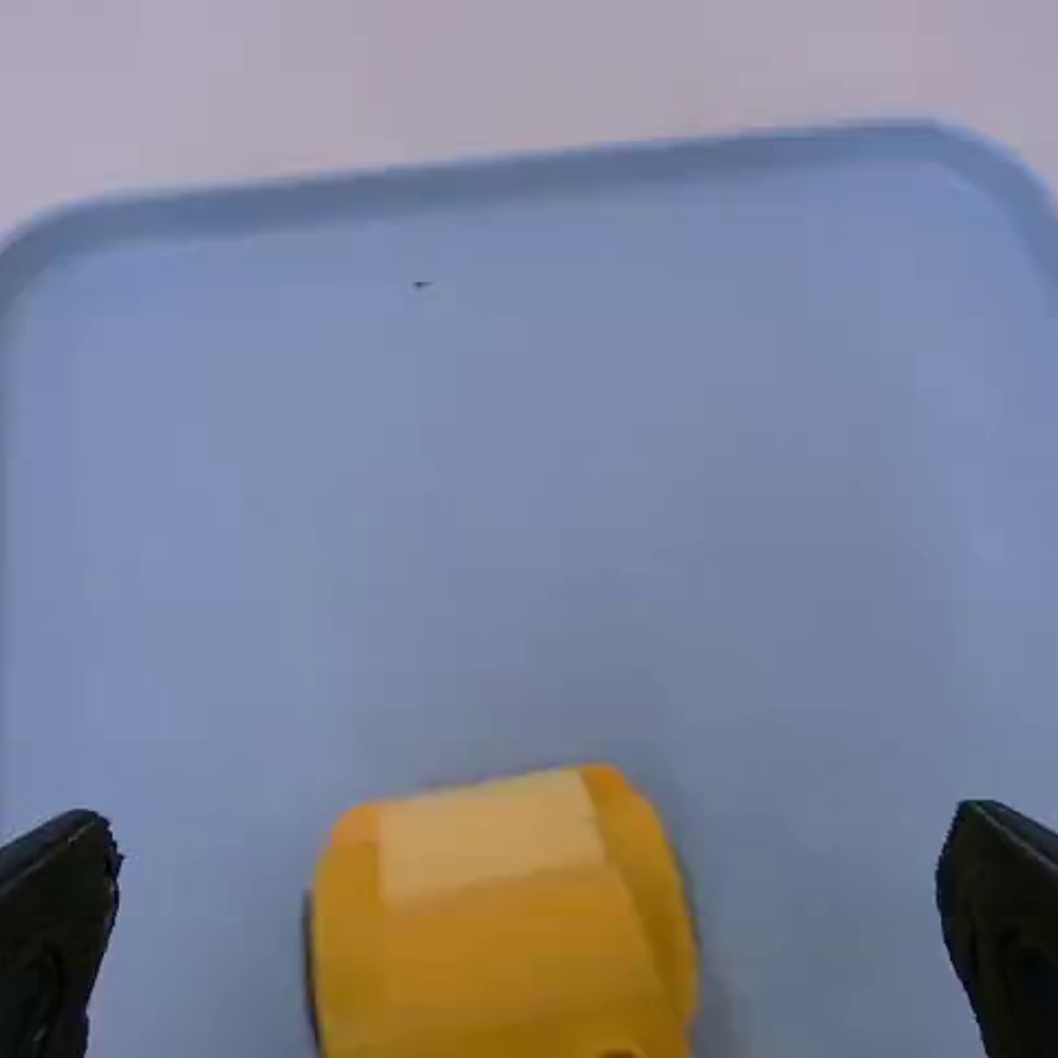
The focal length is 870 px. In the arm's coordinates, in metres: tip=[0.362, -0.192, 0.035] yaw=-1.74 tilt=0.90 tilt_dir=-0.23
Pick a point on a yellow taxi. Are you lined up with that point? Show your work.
Yellow taxi: at (508, 948)
Going straight down, the gripper lands at: (519, 882)
Offset right in the image ~ -0.001 m
Offset up in the image ~ -0.009 m
Image right, in the arm's axes = (cos(yaw), sin(yaw)) = (cos(-1.74), sin(-1.74)) = (-0.168, -0.986)
Image up, in the arm's axes = (-sin(yaw), cos(yaw)) = (0.986, -0.168)
Move = offset right * image right + offset up * image up = -0.001 * (-0.168, -0.986) + (-0.009) * (0.986, -0.168) = (-0.009, 0.002) m
Target = tip + move = (0.362, -0.192) + (-0.009, 0.002) = (0.353, -0.190) m
Distance to move = sqrt((-0.009)**2 + 0.002**2) = 0.009 m
Lined up (within 0.02 m)? 0.009 < 0.02, so yes
